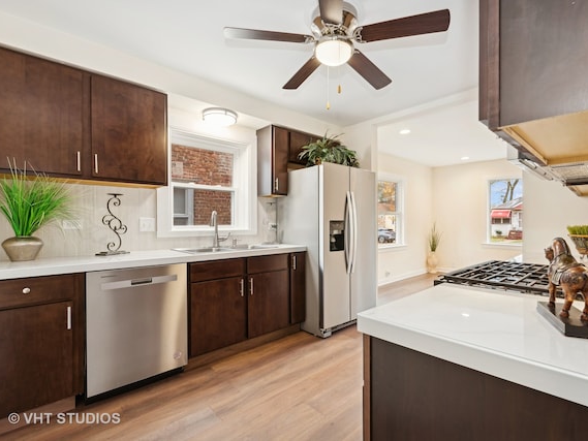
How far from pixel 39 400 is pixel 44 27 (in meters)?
2.42

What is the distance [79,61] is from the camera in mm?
2176

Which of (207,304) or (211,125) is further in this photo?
(211,125)

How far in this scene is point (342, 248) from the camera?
3.23m

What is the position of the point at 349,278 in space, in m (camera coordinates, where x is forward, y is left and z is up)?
(3.29, -0.64, -0.66)

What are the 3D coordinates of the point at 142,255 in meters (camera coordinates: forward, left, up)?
(2.36, 1.21, -0.28)

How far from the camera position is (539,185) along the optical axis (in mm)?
2290

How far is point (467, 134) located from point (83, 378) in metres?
5.16

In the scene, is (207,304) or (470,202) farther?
(470,202)

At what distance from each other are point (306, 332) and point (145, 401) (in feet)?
5.46

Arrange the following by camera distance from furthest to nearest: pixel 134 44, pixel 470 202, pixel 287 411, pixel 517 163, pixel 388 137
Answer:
pixel 470 202
pixel 388 137
pixel 134 44
pixel 287 411
pixel 517 163

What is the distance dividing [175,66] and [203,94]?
0.32 meters

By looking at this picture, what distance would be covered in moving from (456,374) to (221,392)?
1.81m

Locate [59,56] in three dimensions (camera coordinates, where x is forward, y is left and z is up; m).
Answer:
(2.10, 1.64, 1.15)

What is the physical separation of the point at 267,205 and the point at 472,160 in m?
4.92

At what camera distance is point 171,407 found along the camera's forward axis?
191cm

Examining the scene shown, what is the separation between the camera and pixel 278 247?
3.05m

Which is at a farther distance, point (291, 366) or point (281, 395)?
point (291, 366)

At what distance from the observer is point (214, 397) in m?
2.02

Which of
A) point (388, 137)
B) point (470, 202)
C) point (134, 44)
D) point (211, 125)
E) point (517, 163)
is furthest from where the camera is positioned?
point (470, 202)

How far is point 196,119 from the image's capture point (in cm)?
308

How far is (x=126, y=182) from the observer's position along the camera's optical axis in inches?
93.2

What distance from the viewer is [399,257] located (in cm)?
592
